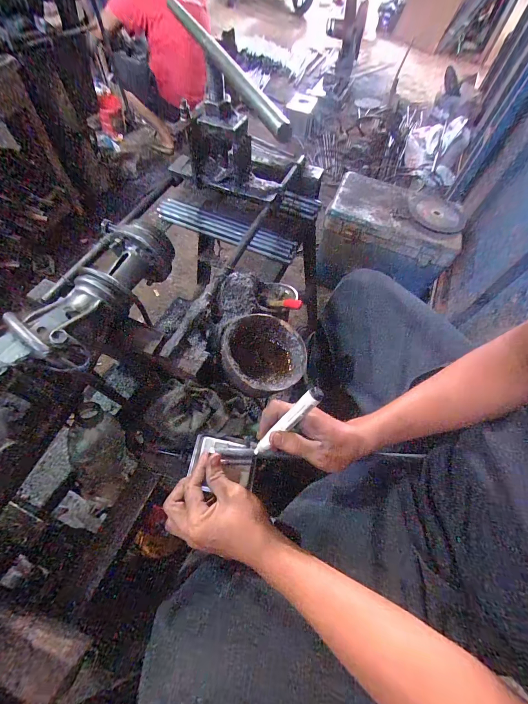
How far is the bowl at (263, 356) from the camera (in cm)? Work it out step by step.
Edge pixels: (220, 356), (307, 356)
True span ≈ 13.2 cm
Span in pixels = 307 - 220 = 87 px
Focal length ≈ 290 px
Depth = focal length · true span / span in pixels = 290 · 13.2 / 87 = 44.0 cm
